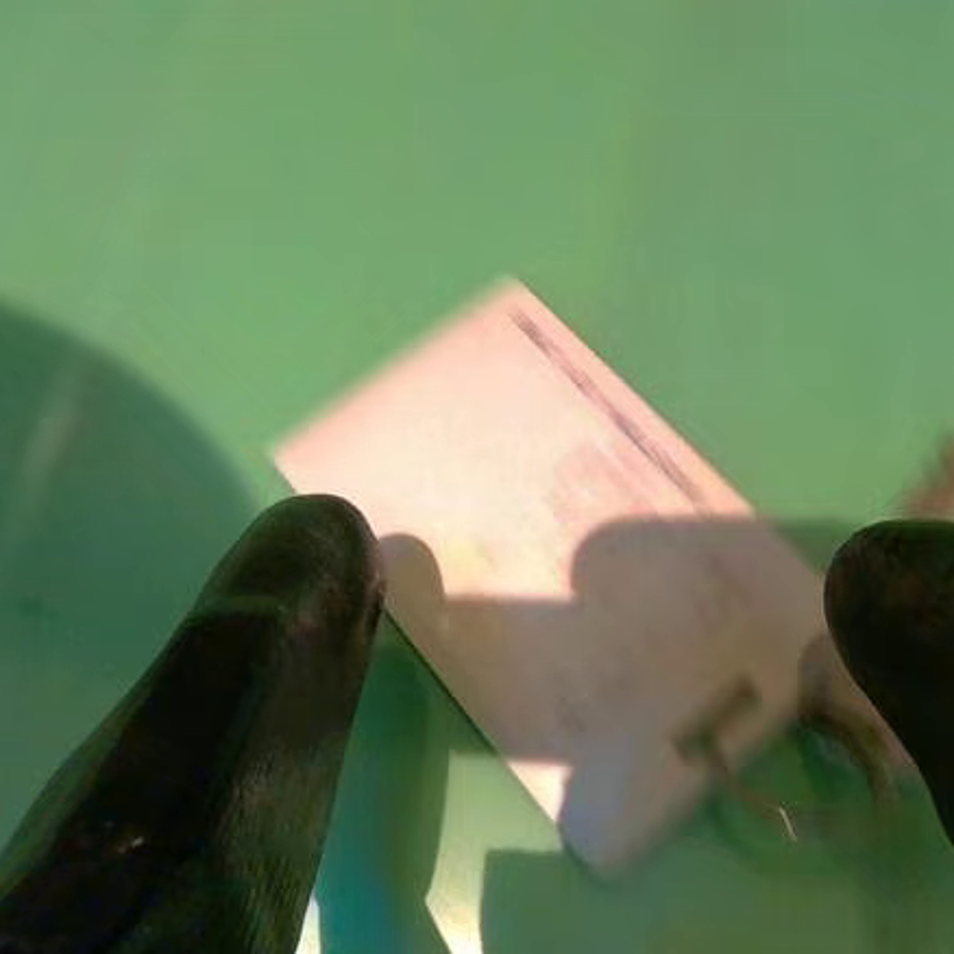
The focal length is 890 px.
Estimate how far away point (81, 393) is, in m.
0.144
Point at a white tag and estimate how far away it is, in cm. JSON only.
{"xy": [593, 593], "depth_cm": 12.0}
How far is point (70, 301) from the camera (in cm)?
15.2
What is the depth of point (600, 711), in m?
0.113
